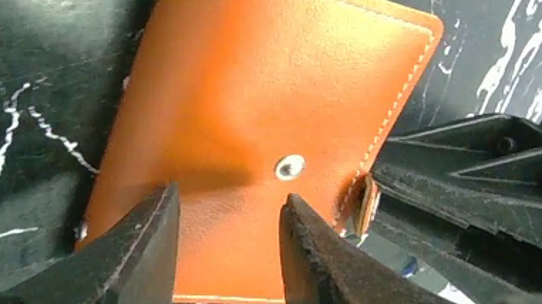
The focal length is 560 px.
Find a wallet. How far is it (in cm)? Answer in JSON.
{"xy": [273, 78], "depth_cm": 14.0}
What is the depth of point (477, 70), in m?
0.30
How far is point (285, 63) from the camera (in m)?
0.14
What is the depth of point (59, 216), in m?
0.16
